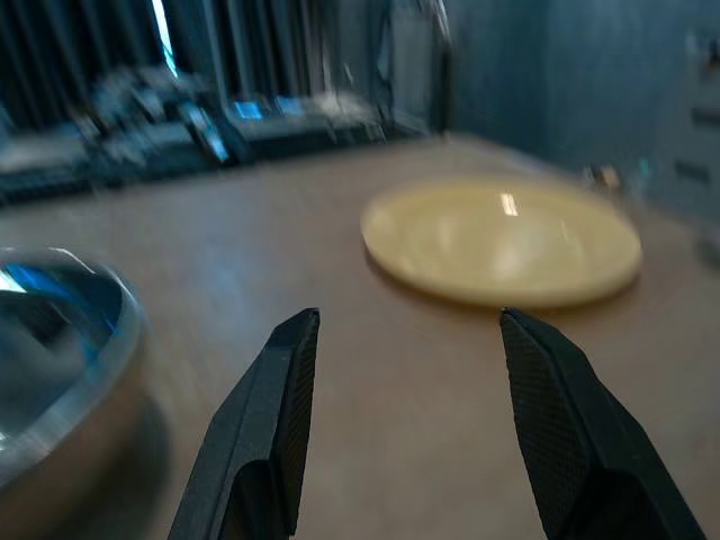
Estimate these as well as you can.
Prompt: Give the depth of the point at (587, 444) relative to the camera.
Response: About 0.067 metres

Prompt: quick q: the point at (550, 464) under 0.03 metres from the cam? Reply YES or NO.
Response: NO

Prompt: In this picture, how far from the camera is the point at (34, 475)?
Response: About 0.111 metres

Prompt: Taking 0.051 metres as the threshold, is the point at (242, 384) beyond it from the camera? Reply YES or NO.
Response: YES

